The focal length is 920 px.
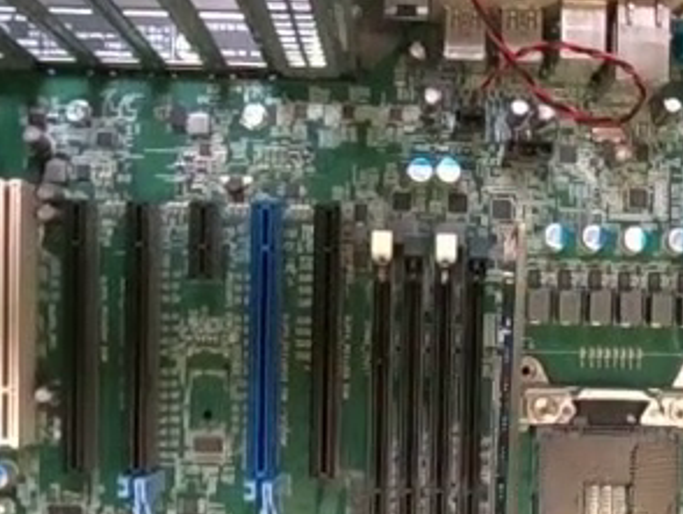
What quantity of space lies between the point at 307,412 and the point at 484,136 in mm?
110

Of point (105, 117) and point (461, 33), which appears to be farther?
point (105, 117)

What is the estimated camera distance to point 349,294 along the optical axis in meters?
0.309

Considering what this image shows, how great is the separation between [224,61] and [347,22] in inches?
2.02

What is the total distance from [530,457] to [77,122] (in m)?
0.187

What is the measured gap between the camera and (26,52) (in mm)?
309

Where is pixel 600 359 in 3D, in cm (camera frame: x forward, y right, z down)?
(30.1, 8.8, 3.4)

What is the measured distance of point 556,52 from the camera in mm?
290

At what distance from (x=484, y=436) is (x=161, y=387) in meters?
0.110

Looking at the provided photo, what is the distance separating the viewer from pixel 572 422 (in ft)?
0.977

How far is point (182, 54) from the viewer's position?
0.303m

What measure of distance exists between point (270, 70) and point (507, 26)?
0.256 ft

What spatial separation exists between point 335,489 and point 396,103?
131mm

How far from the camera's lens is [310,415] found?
30.6cm

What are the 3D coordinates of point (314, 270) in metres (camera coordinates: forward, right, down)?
(0.302, -0.008, 0.005)

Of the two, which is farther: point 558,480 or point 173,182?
point 173,182

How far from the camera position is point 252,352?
0.986 feet

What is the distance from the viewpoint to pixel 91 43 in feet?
0.977

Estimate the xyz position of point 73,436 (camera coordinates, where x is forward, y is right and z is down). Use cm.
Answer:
(30.2, -8.7, 5.9)

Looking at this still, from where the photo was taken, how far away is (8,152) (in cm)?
32.1

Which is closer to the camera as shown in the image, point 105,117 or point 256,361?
point 256,361
